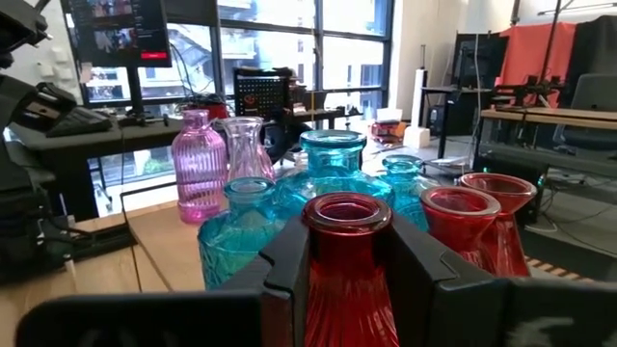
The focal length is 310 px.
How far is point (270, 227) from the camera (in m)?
0.176
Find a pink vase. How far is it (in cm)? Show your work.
Location: (198, 164)
Edge pixels: (174, 169), (227, 162)
Apparent size = sqrt((227 - 174)^2 + (169 - 162)^2) = 53 px
Real size ≈ 5.9 cm
Distance from the camera = focal length * real size / apparent size = 310 * 5.9 / 53 = 34.5 cm
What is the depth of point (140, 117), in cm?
105.2
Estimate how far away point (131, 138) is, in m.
0.930
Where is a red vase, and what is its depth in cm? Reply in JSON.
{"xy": [347, 280], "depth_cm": 9.5}
